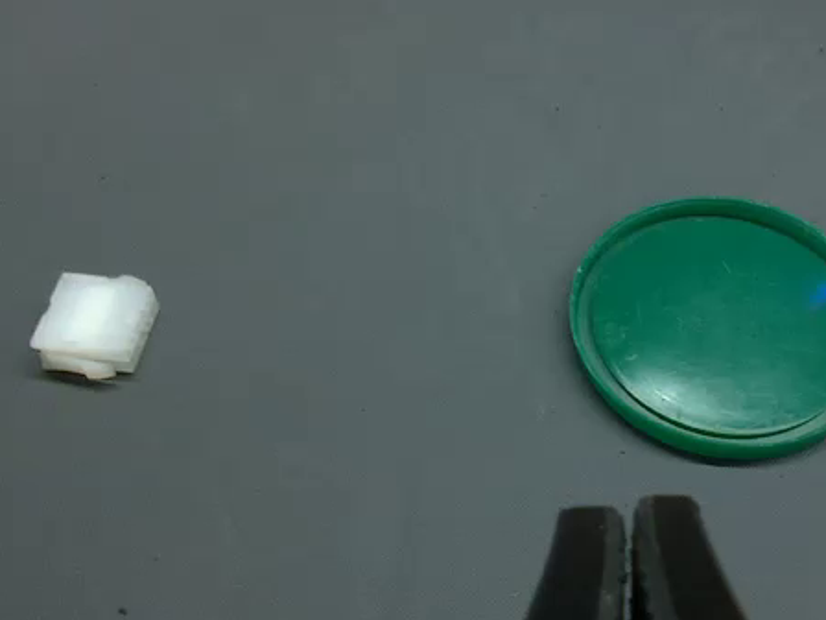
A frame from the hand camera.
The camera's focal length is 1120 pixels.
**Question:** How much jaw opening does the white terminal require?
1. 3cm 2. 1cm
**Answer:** 1.

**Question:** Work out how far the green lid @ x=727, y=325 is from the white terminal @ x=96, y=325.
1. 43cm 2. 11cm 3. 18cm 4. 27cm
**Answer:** 3.

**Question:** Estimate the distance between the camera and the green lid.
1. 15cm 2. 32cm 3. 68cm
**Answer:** 2.

